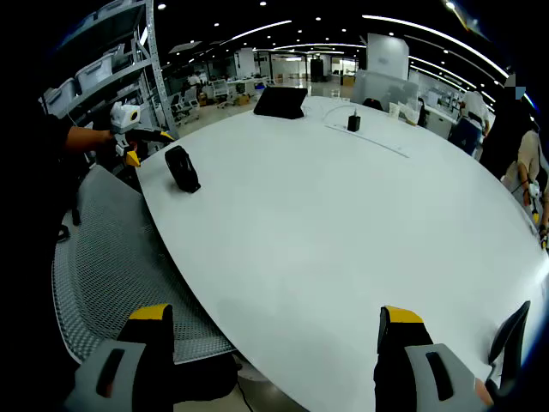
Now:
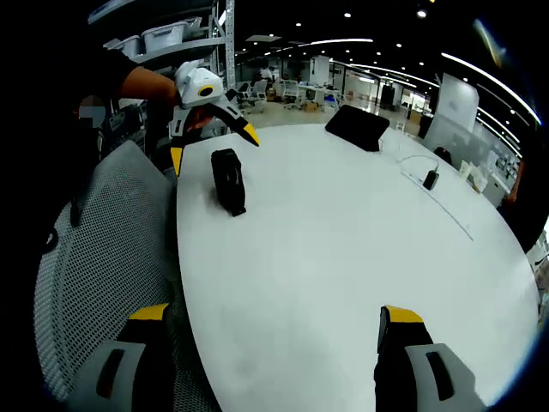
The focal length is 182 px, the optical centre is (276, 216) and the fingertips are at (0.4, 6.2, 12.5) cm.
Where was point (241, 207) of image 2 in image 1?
[196, 184]
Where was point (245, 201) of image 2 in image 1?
[198, 181]
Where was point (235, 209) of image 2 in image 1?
[192, 188]
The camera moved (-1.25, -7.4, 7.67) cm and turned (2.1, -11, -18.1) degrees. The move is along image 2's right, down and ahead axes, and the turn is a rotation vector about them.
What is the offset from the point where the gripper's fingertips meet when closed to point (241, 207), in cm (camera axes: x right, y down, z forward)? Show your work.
Same point in image 1: (196, 184)
Lens distortion: too large to triangulate
Estimated depth ≈ 29.0 cm
Right of the camera = (x - centre x) × depth / focal length = (241 - 276) × 29.0 / 182 = -5.6 cm
Down from the camera = (y - centre y) × depth / focal length = (207 - 216) × 29.0 / 182 = -1.4 cm
From the fingertips = (right, down, depth) - fingertips = (-5.6, -1.4, 29.0) - (0.4, 6.2, 12.5) = (-6.0, -7.6, 16.5) cm
Would closing now pinch that exact spot? no
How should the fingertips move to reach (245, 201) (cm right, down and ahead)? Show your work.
Same point in image 1: (198, 181)
Lens distortion: too large to triangulate
Estimated depth ≈ 31.3 cm
Right of the camera ≈ -5.5 cm
Down from the camera ≈ -2.6 cm
From the fingertips = (right, down, depth) - fingertips = (-5.5, -2.6, 31.3) - (0.4, 6.2, 12.5) = (-5.9, -8.8, 18.8) cm
Would closing now pinch that exact spot? no
